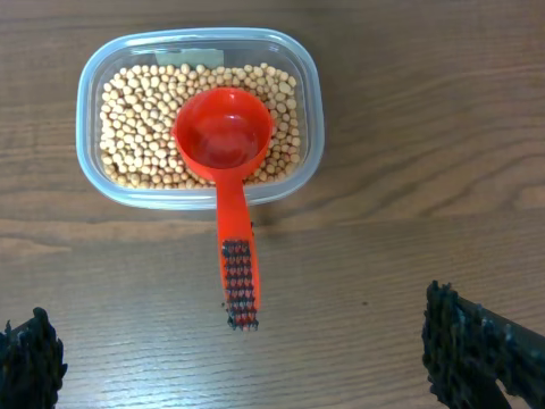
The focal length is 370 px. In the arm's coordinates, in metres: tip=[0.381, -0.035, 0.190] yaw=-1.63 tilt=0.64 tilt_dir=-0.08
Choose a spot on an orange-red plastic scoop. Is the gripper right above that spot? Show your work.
Orange-red plastic scoop: pixel (223, 126)
Where the gripper would land: (226, 307)
Gap right in the image ~ -0.002 m
Gap up in the image ~ 0.125 m
Image right, in the arm's axes = (cos(yaw), sin(yaw)) = (cos(-1.63), sin(-1.63)) = (-0.059, -0.998)
Image up, in the arm's axes = (-sin(yaw), cos(yaw)) = (0.998, -0.059)
Move = gap right * image right + gap up * image up = -0.002 * (-0.059, -0.998) + 0.125 * (0.998, -0.059) = (0.125, -0.005) m
New position = tip + move = (0.381, -0.035) + (0.125, -0.005) = (0.506, -0.040) m
Distance to move = sqrt(0.125**2 + (-0.005)**2) = 0.125 m
Lined up (within 0.02 m)? 0.125 >= 0.02, so no
